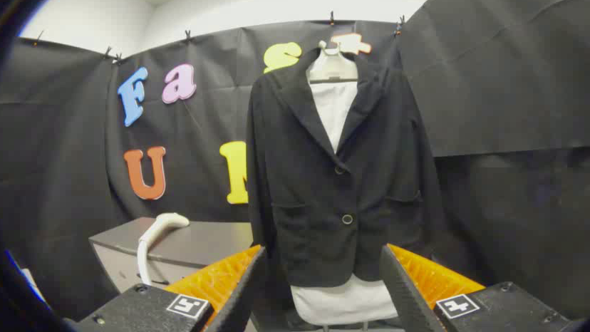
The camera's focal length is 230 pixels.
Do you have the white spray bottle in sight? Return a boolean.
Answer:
False
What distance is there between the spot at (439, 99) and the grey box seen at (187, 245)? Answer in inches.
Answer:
About 39.8 in
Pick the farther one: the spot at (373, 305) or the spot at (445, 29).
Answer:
The spot at (445, 29)
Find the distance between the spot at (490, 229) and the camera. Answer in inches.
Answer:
About 18.7 in
